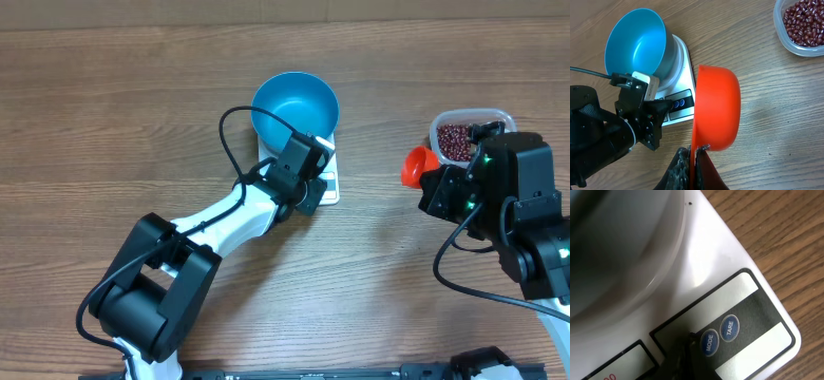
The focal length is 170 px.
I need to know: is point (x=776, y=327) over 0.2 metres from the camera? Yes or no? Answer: No.
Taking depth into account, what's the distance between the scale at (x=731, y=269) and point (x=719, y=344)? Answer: Roughly 0.04 metres.
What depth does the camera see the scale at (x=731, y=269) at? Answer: Roughly 0.10 metres.
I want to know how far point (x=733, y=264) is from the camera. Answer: Roughly 0.10 metres.
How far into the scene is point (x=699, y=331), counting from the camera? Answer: Roughly 0.10 metres.
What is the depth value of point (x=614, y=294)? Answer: Roughly 0.09 metres.
